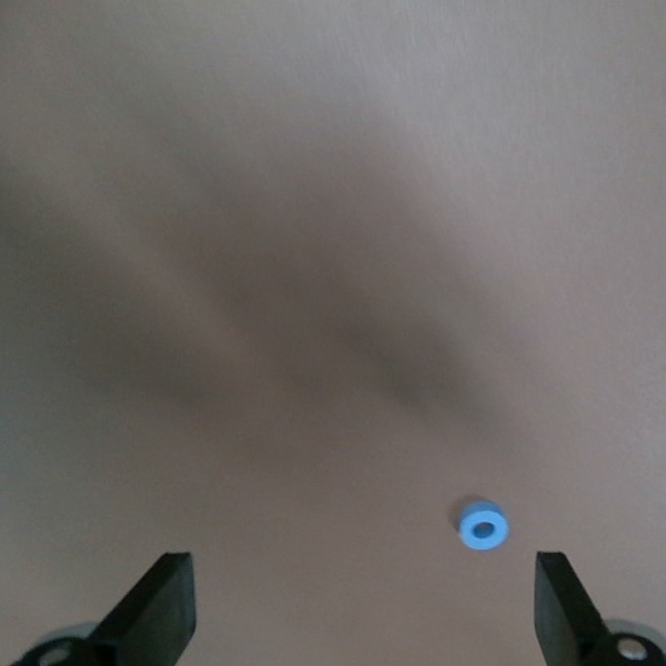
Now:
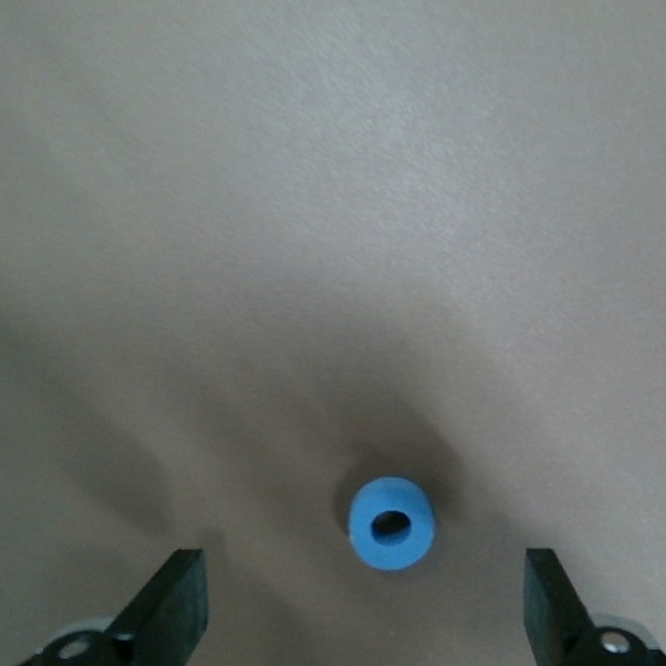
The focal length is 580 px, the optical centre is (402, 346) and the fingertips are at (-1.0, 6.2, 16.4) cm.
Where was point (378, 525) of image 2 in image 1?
[476, 530]
